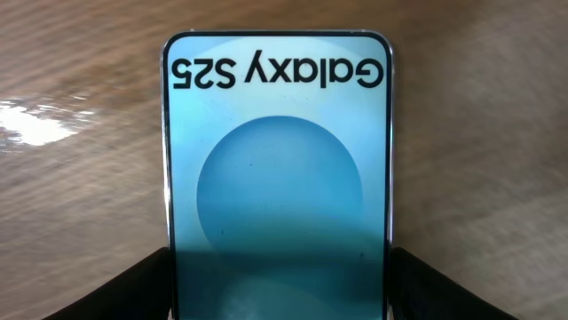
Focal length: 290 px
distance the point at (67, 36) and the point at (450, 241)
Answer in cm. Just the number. 14.5
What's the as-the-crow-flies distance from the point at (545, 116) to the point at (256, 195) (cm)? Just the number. 10.1
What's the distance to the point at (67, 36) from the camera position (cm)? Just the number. 9.1
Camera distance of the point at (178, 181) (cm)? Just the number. 8.4
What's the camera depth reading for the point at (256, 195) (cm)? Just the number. 8.4
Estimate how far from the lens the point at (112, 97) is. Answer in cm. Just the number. 9.3
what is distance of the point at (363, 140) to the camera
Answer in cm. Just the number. 8.4
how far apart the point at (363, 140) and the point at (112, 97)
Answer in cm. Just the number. 8.1
